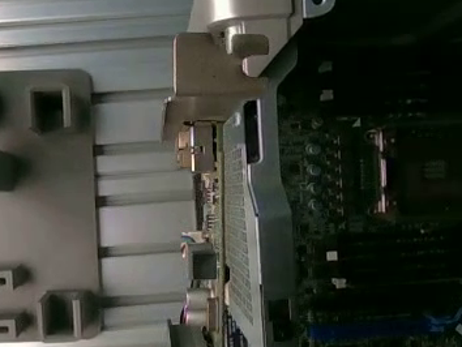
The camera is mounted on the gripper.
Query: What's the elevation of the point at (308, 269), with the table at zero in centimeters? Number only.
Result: 1.8
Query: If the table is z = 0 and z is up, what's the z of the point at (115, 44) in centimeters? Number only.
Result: 0.0
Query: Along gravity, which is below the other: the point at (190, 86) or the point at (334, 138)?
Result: point at (334, 138)
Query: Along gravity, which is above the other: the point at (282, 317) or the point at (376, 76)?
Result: point at (282, 317)
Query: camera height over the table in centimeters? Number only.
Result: 40.2
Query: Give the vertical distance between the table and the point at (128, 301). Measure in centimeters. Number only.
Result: 0.0
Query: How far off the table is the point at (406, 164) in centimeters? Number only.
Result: 2.0
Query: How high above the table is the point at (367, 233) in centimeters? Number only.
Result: 1.9
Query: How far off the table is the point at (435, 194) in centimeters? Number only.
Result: 1.9
